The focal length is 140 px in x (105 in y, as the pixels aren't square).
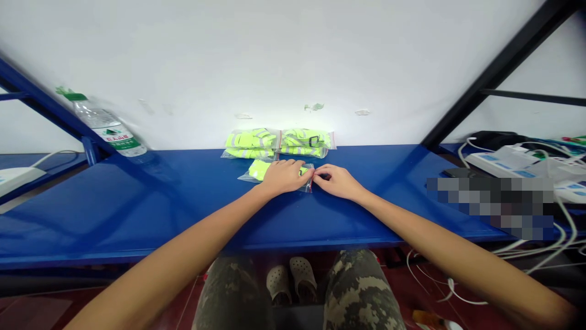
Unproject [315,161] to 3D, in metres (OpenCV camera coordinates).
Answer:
(0.078, -0.018, 0.482)

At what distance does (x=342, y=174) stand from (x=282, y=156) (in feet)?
0.783

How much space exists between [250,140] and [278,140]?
0.082 meters

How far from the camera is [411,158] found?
59.8 cm

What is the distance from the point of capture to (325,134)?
469 mm

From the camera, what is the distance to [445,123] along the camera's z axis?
0.478 meters

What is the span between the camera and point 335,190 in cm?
28.5

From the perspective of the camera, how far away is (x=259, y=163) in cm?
38.0

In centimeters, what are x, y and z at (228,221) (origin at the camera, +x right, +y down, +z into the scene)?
(-9.9, 11.3, 22.1)

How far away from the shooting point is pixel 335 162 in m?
0.569

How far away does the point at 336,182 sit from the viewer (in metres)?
0.286

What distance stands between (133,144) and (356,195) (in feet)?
2.207

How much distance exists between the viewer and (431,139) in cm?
52.1

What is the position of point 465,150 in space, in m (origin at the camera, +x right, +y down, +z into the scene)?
(0.646, -0.072, 0.534)

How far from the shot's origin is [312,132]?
1.435ft

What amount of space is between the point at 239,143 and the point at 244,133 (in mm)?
55
